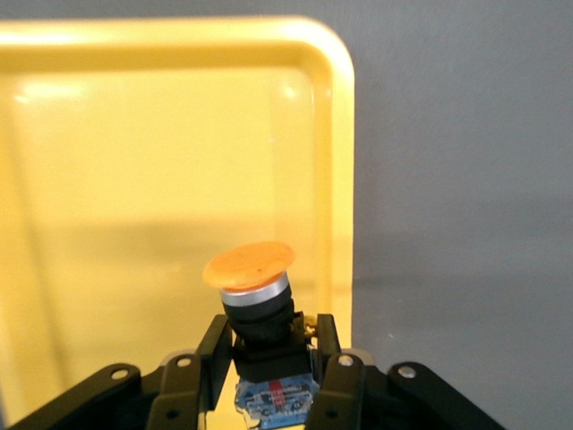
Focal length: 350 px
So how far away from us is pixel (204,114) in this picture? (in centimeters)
24.1 centimeters

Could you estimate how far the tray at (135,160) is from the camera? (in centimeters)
24.7 centimeters

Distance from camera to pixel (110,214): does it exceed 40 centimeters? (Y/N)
N

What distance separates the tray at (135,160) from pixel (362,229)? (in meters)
0.174 meters

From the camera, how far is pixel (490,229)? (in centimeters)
27.1 centimeters

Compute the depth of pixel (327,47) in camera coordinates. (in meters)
0.212 meters

